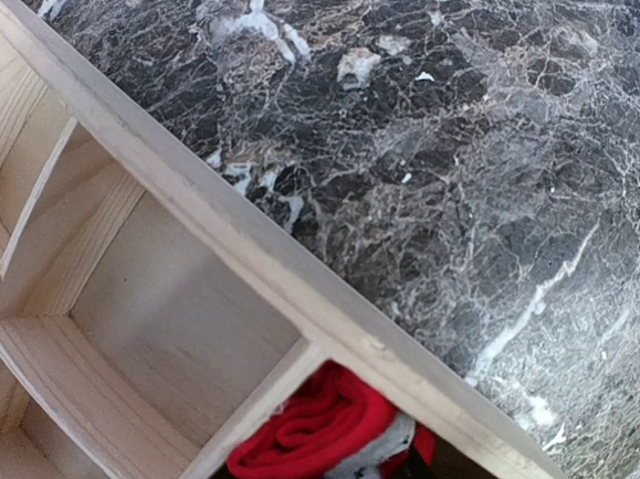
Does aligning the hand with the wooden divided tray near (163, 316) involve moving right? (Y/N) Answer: N
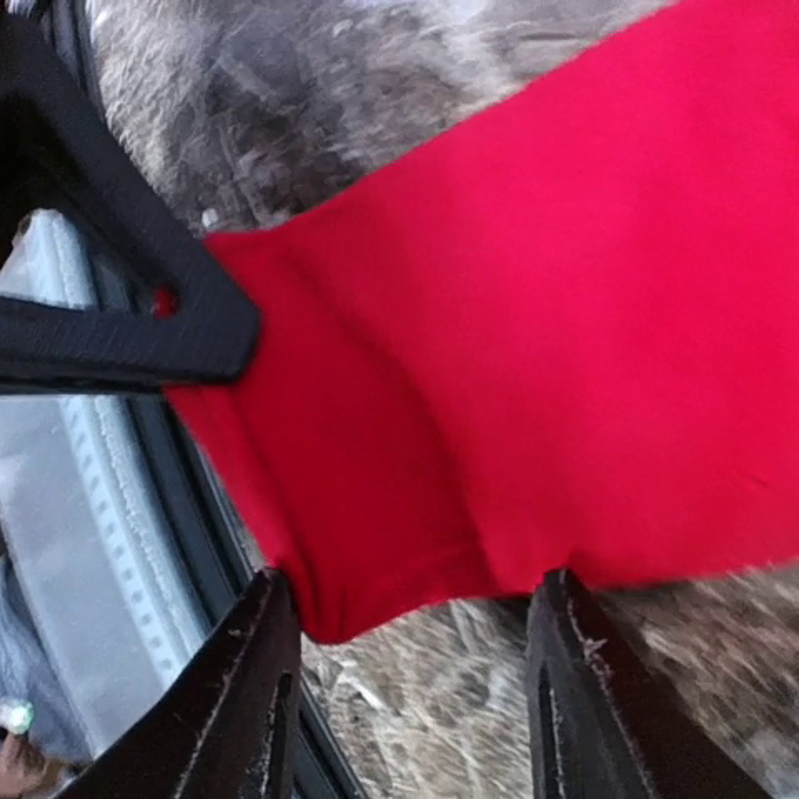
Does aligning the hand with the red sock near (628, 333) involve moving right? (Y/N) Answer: Y
